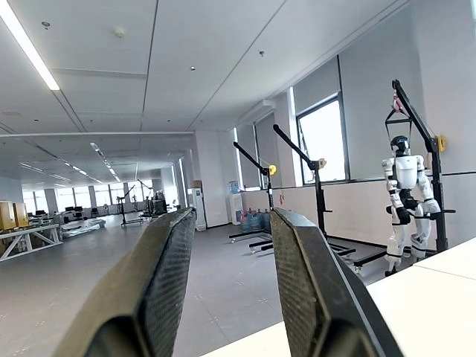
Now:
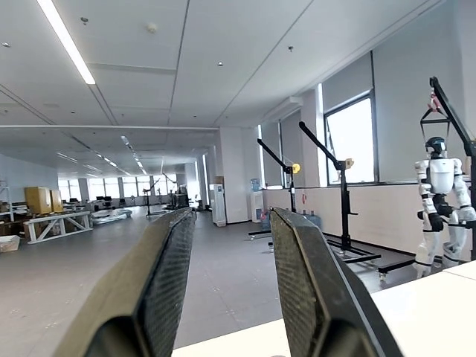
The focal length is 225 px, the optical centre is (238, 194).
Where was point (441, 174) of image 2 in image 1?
[406, 170]
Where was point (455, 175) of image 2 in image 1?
[418, 170]
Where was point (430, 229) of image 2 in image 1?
[398, 222]
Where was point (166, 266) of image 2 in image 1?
on the gripper
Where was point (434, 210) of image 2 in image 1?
[401, 205]
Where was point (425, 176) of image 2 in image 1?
[391, 173]
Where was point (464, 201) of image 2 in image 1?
[427, 195]
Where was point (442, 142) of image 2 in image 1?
[405, 140]
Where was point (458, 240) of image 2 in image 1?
[424, 231]
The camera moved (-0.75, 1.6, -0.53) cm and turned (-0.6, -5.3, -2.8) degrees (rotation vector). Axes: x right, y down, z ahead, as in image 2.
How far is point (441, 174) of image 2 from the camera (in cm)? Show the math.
In image 1: (406, 170)
Lens distortion: small
Corrected for the turn = (406, 170) rotated by (0.6, 5.3, 2.8) degrees = (442, 175)
Disparity in x = 442 - 441 = 1 px, too small to triangulate
Depth by eye ≈ 170.1 cm
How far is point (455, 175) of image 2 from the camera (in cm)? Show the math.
In image 1: (418, 170)
Lens distortion: small
Corrected for the turn = (418, 170) rotated by (0.6, 5.3, 2.8) degrees = (456, 176)
Disparity in x = 456 - 455 = 1 px, too small to triangulate
Depth by eye ≈ 173.4 cm
